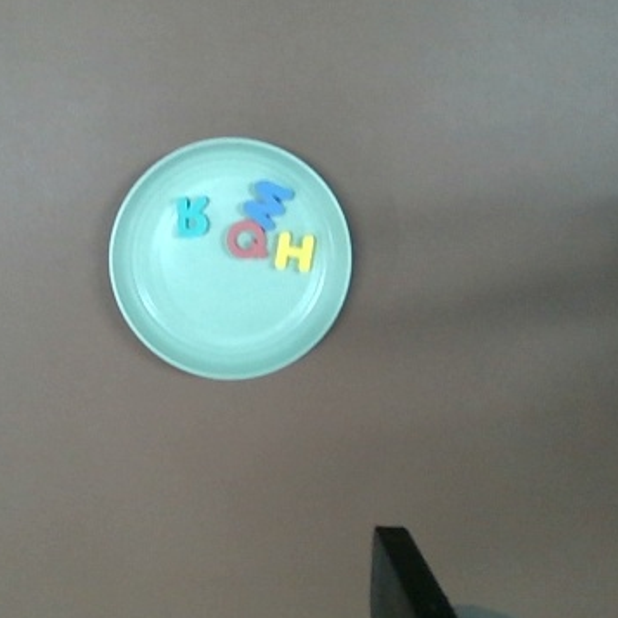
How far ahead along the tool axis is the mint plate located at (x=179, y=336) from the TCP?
Around 16.5 inches forward.
